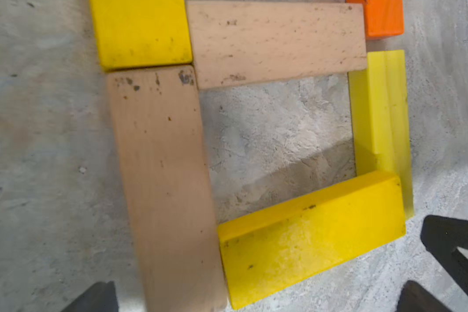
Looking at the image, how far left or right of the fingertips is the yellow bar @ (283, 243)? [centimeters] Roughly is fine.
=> Right 1 cm
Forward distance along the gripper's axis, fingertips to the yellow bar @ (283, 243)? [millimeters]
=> 26 mm
